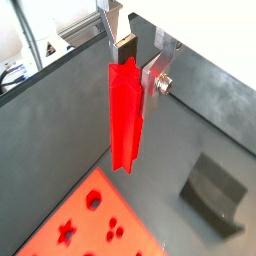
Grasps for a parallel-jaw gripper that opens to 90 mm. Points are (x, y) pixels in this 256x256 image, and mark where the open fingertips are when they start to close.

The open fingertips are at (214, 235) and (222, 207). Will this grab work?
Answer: Yes

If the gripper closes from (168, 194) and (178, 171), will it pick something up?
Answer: No

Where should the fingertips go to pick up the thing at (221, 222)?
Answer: [[203, 228], [208, 197]]

